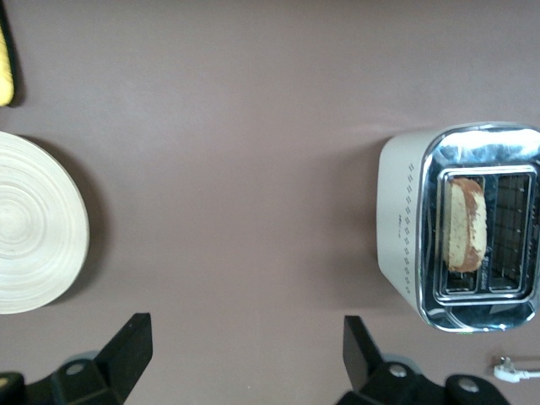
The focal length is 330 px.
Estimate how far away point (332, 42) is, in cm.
50.7
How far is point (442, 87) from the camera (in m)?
0.518
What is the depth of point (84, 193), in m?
0.550
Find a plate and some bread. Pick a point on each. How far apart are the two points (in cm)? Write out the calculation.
Plate: pixel (44, 218), depth ≈ 53.9 cm
Bread: pixel (464, 221), depth ≈ 35.0 cm
Offset across the image ≈ 58.8 cm
Depth offset = 53.9 − 35.0 = 18.9 cm
Total distance = √(offset across the image² + depth offset²) = √(58.8² + 18.9²) = 61.8 cm
